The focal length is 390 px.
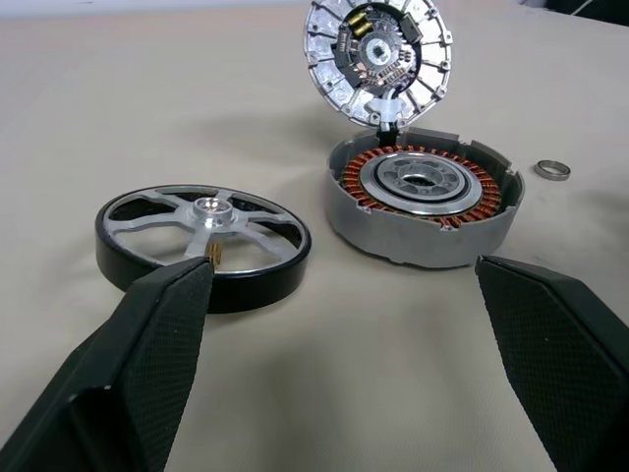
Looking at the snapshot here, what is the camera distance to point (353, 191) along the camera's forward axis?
0.604 feet

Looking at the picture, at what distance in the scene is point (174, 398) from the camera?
0.074m

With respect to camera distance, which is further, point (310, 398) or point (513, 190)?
point (513, 190)

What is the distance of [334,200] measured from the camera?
0.182 metres

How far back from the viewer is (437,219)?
0.172 meters

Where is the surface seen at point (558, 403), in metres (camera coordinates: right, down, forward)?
(0.044, 0.030, 0.071)

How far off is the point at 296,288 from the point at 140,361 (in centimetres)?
10.1

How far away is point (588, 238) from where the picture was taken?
0.202 m

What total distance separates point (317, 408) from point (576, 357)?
0.254 ft

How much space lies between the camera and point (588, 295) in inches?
2.82

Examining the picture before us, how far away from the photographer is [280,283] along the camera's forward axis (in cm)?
14.7

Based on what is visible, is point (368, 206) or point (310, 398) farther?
point (368, 206)

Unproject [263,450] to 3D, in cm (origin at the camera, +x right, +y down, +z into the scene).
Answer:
(-1.4, 5.9, 10.8)

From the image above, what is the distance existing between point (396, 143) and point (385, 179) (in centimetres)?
4.4

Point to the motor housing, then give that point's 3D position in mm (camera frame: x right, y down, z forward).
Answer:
(423, 198), at (49, -18, 178)

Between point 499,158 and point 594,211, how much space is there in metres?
0.071

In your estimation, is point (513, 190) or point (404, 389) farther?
point (513, 190)

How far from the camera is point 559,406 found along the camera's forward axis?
2.78 inches

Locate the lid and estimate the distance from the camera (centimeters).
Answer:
(377,54), 22.4 centimeters
